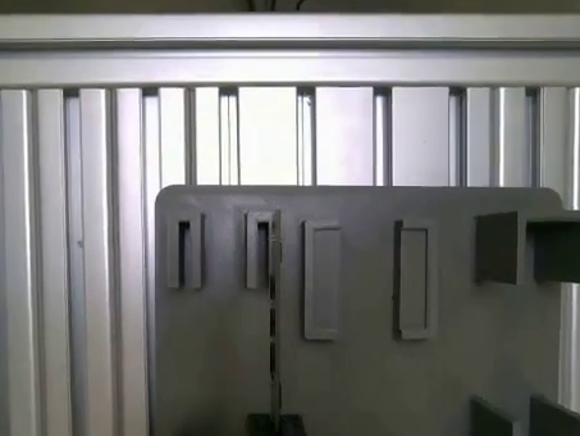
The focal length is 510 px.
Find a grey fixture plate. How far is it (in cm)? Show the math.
Pixel: (394, 337)
Edges: (156, 340), (558, 352)
Size in pixels = sqrt((558 - 156)^2 + (352 - 340)^2) = 402 px
True size: about 20.8 cm
Distance = focal length * true size / size in pixels = 510 * 20.8 / 402 = 26.4 cm
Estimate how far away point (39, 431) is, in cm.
25.8
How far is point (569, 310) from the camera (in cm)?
26.5
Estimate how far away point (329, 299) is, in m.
0.247
